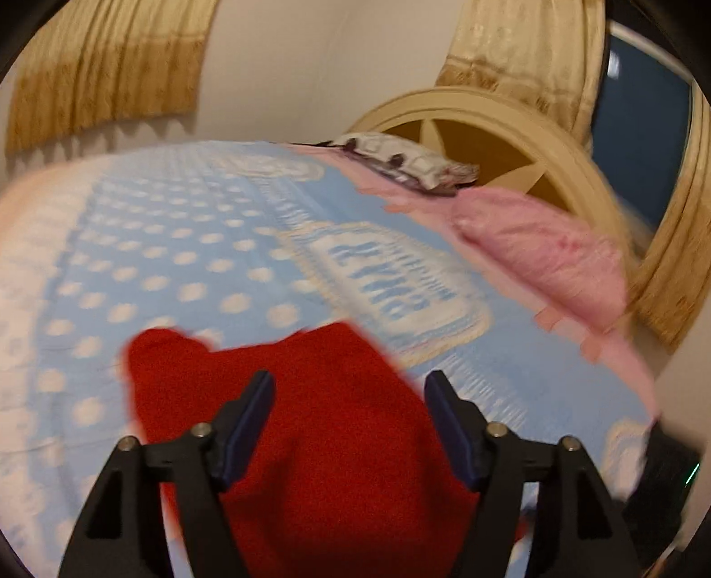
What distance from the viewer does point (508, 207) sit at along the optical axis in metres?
0.632

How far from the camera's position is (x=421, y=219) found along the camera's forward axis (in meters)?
0.709

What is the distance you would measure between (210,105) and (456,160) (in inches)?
65.02

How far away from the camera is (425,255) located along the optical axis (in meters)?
0.533

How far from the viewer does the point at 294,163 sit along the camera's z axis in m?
0.840

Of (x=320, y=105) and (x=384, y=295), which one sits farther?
(x=320, y=105)

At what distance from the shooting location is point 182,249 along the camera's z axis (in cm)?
33.9

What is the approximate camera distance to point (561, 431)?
23.1cm

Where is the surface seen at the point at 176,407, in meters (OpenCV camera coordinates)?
(-0.123, 0.080, 0.148)

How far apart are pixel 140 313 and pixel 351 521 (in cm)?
28.5

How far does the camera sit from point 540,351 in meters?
0.361

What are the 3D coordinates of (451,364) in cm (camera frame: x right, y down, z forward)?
(11.6, 9.0, 30.8)

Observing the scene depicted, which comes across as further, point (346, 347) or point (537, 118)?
point (537, 118)

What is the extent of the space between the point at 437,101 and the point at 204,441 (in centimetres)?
150.9

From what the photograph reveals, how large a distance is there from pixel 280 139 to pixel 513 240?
1964 mm

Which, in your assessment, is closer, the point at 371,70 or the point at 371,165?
the point at 371,165

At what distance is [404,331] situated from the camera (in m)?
0.337

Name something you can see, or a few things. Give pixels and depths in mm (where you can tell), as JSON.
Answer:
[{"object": "dark window pane", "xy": [640, 144]}, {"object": "cream arched headboard", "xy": [528, 130], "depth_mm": 822}, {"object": "patterned pillow", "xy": [402, 163], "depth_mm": 980}, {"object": "pink pillow", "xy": [545, 254], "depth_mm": 558}]
